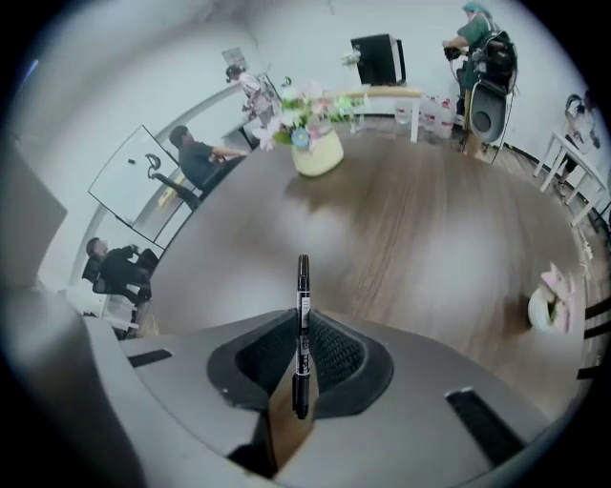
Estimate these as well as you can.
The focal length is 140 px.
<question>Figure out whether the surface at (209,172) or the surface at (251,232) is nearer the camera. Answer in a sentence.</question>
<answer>The surface at (251,232) and the surface at (209,172) differ in depth, and the closer of them is the surface at (251,232).</answer>
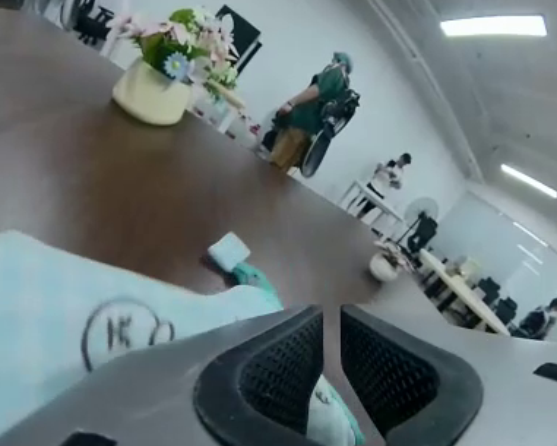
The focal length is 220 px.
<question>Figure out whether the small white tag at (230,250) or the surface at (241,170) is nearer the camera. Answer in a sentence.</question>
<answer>The surface at (241,170) and the small white tag at (230,250) differ in depth, and the closer of them is the small white tag at (230,250).</answer>
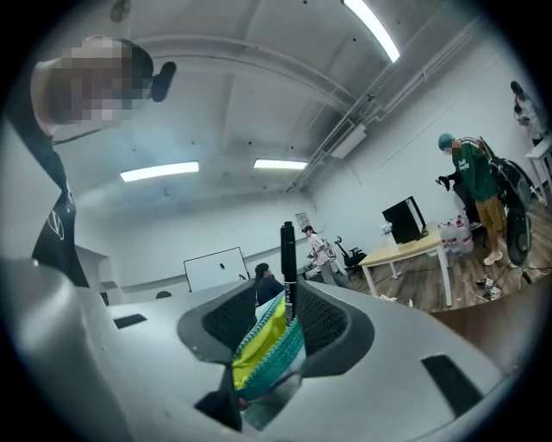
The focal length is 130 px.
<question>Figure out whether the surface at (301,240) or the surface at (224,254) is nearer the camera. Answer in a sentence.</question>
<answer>The surface at (224,254) and the surface at (301,240) differ in depth, and the closer of them is the surface at (224,254).</answer>
